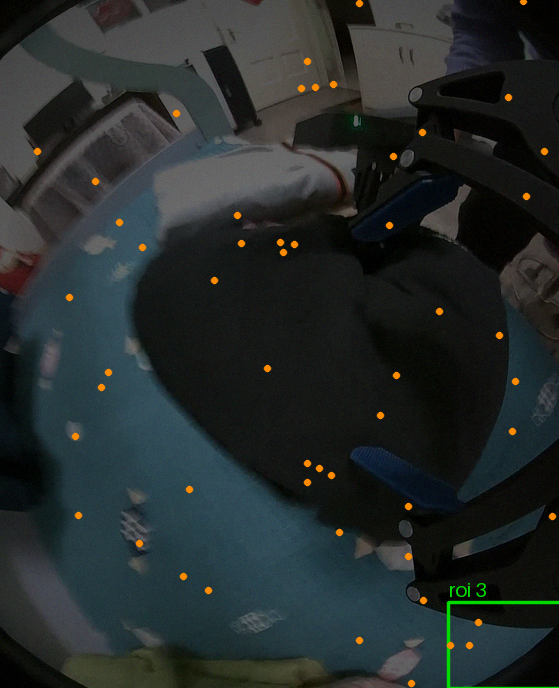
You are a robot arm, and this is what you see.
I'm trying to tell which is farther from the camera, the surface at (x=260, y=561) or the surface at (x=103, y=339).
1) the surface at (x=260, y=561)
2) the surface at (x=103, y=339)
2) the surface at (x=103, y=339)
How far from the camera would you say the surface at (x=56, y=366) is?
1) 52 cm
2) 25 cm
1) 52 cm
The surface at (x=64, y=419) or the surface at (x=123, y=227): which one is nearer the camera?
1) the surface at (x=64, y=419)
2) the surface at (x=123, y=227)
1) the surface at (x=64, y=419)
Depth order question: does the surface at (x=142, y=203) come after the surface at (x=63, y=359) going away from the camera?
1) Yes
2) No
1) Yes
